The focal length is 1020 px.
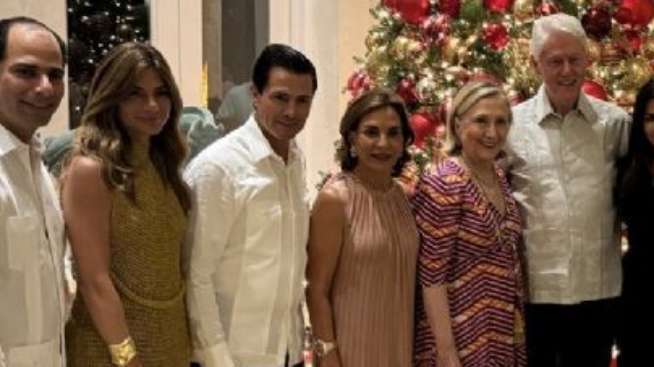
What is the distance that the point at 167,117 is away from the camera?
2.46 metres

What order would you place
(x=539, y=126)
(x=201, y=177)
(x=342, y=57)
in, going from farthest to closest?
(x=342, y=57) > (x=539, y=126) > (x=201, y=177)

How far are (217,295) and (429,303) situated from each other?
584mm

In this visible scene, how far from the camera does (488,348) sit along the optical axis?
2824 millimetres

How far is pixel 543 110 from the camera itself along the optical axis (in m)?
3.03

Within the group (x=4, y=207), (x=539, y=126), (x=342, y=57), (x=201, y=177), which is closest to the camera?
(x=4, y=207)

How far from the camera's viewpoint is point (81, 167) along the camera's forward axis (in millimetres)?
2337

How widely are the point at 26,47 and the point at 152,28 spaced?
2.39m

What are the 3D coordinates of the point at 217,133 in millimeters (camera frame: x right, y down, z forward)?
(-346, -161, 3404)

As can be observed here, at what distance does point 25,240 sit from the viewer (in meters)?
2.16

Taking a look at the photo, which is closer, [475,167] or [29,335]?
[29,335]

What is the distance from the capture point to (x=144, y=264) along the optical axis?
243 centimetres

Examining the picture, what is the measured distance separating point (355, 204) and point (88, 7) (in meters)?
1.89

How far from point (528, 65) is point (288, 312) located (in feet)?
5.01

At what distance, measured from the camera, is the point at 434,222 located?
9.10 feet

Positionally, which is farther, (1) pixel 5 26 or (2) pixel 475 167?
(2) pixel 475 167

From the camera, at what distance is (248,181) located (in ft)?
8.39

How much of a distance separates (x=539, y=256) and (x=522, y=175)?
25 cm

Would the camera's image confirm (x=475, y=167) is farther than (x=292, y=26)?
No

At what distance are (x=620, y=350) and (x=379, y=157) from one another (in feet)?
3.46

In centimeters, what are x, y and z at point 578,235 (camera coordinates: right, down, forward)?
(74, 15, 296)

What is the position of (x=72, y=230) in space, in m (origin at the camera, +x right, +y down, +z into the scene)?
(-0.55, 0.10, 2.34)

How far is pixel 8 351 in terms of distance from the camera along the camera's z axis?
2.15 m
